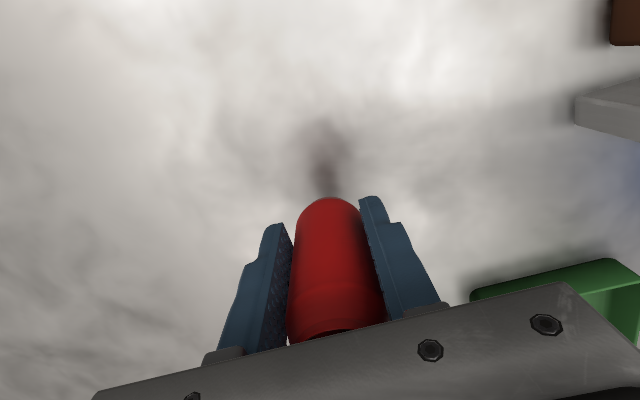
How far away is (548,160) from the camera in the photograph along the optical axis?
7.56 inches

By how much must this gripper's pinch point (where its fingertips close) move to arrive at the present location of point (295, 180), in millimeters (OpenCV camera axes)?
(-19, -26, 43)

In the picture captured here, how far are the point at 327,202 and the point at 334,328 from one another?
0.08 meters

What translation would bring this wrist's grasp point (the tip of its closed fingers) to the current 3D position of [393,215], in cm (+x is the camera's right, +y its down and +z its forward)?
(4.8, -0.3, 5.5)

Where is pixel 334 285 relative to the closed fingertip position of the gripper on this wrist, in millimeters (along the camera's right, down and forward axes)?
(2, 16, -51)

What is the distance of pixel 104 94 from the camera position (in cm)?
17.2

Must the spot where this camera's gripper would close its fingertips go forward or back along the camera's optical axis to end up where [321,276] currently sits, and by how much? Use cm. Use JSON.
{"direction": "back", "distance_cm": 4.6}

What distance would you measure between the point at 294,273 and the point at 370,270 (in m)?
0.03

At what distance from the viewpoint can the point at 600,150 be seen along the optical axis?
18.9cm

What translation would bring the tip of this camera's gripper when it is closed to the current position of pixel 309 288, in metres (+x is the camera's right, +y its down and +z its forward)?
(-0.007, 0.017, -0.049)

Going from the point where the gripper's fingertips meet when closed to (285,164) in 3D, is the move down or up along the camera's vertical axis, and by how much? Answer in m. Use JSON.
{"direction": "up", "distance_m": 0.036}

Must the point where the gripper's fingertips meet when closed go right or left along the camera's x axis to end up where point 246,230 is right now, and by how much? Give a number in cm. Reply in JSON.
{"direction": "left", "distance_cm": 5.5}

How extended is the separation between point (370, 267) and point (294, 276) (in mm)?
31

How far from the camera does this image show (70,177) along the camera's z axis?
0.637 feet

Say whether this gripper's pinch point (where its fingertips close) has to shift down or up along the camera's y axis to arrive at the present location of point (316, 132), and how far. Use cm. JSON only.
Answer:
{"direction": "up", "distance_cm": 5.5}

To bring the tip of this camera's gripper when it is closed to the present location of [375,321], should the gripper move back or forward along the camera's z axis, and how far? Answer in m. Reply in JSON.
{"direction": "back", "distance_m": 0.057}

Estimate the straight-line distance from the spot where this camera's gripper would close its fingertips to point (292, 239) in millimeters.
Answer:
68

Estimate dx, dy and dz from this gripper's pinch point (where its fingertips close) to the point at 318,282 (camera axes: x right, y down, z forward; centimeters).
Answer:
(-0.3, 1.5, -4.9)

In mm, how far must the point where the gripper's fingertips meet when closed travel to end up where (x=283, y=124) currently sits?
69

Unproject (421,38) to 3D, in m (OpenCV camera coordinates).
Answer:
(0.055, -0.087, 0.161)
